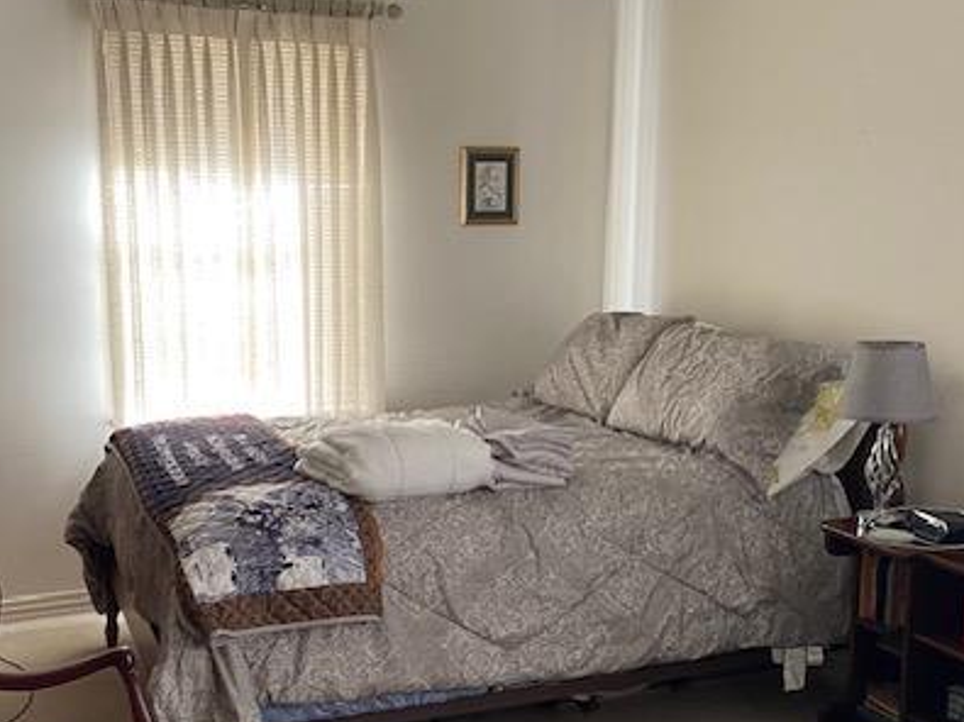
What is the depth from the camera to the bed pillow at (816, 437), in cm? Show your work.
Opposite edges: (841, 380), (773, 495)
Real size across the line of sight ≈ 38.0 cm
Size in pixels = √((841 - 773)² + (495 - 380)²) = 134 px
Focal length ≈ 1120 px
Depth = focal length · real size / size in pixels = 1120 · 38.0 / 134 = 317.6 cm
